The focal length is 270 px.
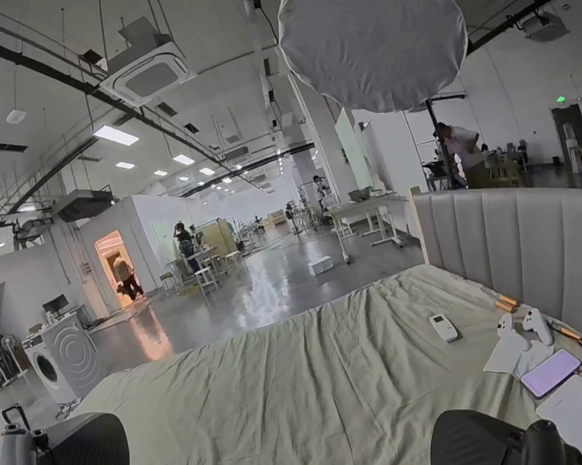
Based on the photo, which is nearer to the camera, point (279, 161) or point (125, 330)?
point (125, 330)

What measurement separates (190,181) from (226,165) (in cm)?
123.4

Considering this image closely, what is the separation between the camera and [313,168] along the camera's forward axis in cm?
794.4

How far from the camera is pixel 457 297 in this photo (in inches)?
33.05

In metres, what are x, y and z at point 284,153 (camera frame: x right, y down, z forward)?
(-0.191, -2.403, 7.990)

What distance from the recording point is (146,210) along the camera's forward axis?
7142mm

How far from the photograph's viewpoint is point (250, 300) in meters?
3.54

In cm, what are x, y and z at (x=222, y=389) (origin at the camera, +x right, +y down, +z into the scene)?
(-23.4, 52.6, 79.0)

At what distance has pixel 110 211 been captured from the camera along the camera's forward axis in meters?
6.79

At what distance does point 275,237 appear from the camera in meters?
7.62

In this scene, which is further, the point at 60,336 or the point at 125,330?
the point at 125,330

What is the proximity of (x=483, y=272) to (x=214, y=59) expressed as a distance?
721.6 centimetres

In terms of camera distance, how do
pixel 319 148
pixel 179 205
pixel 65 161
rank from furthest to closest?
pixel 179 205 → pixel 319 148 → pixel 65 161

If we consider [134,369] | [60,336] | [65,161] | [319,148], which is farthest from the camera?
[319,148]

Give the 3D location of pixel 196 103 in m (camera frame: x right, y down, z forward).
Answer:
(-2.730, -3.981, 7.380)

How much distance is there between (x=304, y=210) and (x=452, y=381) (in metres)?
7.28

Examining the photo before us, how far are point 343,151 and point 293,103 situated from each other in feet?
7.95

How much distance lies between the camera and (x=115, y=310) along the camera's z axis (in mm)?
6715

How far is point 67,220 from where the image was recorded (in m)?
5.93

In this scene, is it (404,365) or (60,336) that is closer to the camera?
(404,365)

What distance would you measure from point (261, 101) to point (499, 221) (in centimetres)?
876.6

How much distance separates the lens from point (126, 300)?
269.10 inches

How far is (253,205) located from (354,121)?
4.55m
